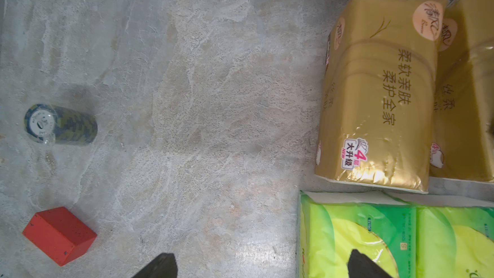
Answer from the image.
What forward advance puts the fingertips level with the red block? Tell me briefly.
About 86 millimeters, forward only.
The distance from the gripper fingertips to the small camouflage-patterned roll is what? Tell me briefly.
Close to 246 millimeters.
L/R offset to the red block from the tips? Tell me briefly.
Estimate: 229 millimeters left.
